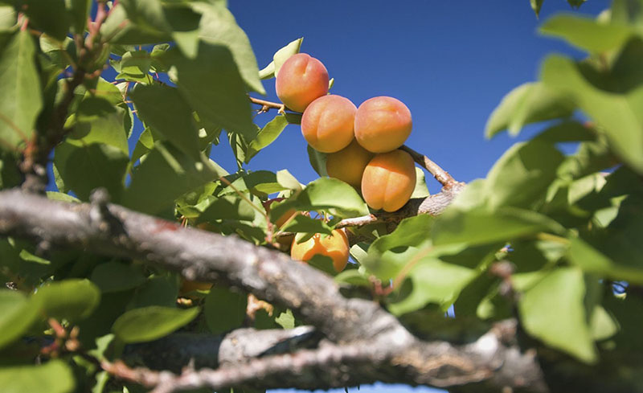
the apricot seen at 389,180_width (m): 0.047
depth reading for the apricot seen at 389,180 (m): 0.505
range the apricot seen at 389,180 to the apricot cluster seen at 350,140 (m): 0.052
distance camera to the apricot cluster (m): 0.537
